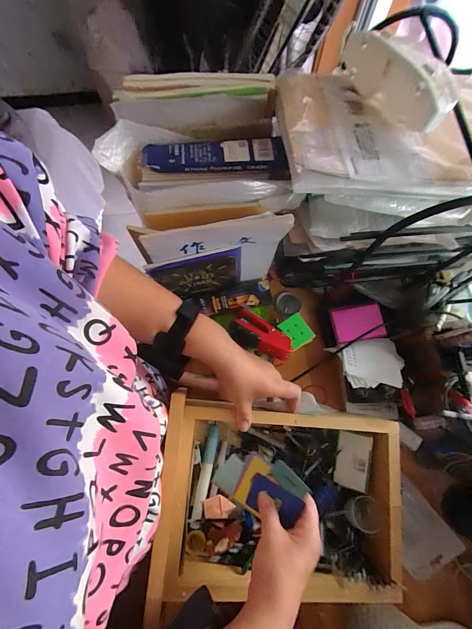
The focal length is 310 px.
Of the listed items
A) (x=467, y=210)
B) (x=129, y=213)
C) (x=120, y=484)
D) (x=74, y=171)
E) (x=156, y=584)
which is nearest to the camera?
(x=120, y=484)

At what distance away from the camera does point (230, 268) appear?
0.518 metres

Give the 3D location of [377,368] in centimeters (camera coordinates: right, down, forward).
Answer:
(23.7, 9.1, 51.7)

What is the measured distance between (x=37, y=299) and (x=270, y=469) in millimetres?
321

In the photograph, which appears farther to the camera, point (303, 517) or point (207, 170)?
point (207, 170)

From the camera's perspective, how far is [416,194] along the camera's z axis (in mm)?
372

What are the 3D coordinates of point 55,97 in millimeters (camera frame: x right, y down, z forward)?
(-1146, -1382, 1955)

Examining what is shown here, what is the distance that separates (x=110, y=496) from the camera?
24.0cm

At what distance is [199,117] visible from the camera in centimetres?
42.6

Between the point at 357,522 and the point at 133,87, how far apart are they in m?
0.705

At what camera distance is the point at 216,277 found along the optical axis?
546 mm

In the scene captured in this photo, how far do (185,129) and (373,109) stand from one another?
0.251 meters

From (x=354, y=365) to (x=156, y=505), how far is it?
359mm

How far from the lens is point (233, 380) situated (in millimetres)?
387

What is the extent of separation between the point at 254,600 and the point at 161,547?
12.3 cm

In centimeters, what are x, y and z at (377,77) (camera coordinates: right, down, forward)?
(17.8, -29.9, 38.7)

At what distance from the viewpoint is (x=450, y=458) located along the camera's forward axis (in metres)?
0.505

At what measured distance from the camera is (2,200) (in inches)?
9.52

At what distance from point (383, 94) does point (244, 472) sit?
510mm

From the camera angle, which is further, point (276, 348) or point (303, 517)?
point (276, 348)

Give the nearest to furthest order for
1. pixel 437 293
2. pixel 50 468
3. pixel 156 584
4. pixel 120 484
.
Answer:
1. pixel 50 468
2. pixel 120 484
3. pixel 156 584
4. pixel 437 293

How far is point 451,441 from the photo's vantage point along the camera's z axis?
1.759 ft

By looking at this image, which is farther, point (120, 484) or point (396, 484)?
point (396, 484)
